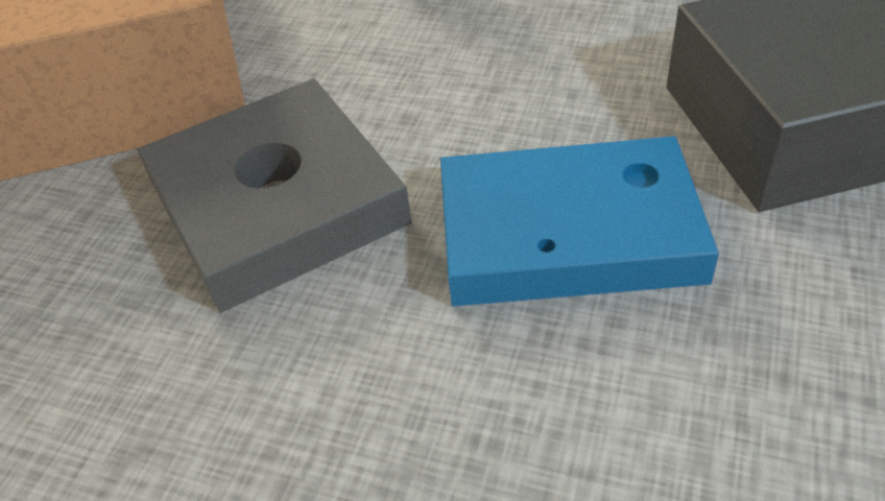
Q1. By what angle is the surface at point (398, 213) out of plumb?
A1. 0°

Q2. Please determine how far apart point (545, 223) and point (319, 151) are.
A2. 7.7 cm

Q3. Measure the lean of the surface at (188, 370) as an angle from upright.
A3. 90°

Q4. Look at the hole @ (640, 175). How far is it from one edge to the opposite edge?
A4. 1.1 cm

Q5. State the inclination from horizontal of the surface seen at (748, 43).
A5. 0°

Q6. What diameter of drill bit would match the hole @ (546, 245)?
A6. 0.5 cm

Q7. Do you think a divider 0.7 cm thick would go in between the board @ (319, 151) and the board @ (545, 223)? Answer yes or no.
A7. yes

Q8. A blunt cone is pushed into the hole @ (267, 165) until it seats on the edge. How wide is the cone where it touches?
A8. 2.2 cm

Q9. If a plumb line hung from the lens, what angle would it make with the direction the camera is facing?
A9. 43°

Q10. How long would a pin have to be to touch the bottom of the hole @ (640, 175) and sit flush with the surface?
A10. 0.4 cm

